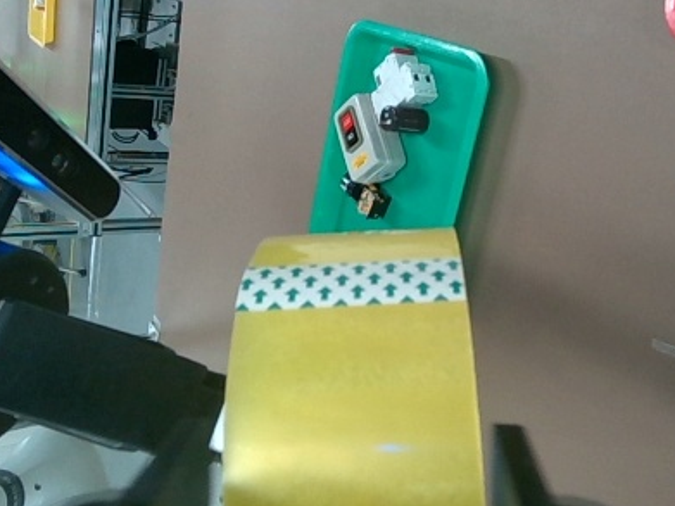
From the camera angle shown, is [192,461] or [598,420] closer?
[192,461]

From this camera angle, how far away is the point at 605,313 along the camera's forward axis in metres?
0.611

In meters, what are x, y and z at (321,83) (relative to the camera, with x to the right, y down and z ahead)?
(-0.022, -0.249, 0.975)

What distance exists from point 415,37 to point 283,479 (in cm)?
72.5

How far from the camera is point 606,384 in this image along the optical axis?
61.6 centimetres

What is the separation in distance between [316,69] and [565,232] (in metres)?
0.497

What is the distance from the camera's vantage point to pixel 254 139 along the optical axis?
115.8 cm

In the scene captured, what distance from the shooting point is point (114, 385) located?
6.98 inches

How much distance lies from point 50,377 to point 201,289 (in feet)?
4.056

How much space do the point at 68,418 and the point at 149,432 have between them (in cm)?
2.0

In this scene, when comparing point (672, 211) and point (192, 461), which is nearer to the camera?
point (192, 461)

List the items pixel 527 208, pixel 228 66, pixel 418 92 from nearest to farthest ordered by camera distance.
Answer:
pixel 527 208, pixel 418 92, pixel 228 66

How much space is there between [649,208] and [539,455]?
0.941ft

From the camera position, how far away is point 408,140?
0.811 m

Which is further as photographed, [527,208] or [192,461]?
[527,208]

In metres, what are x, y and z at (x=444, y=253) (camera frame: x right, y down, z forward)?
(0.021, 0.000, 0.132)

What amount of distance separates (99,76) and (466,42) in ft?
5.065

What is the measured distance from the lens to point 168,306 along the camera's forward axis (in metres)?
1.542

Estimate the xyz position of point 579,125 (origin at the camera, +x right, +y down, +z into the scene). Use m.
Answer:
(0.232, -0.122, 0.617)

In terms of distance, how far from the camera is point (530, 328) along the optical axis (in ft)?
2.252

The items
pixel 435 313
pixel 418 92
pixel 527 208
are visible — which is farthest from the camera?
pixel 418 92

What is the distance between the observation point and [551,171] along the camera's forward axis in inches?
25.55

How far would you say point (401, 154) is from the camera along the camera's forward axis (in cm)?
80.7
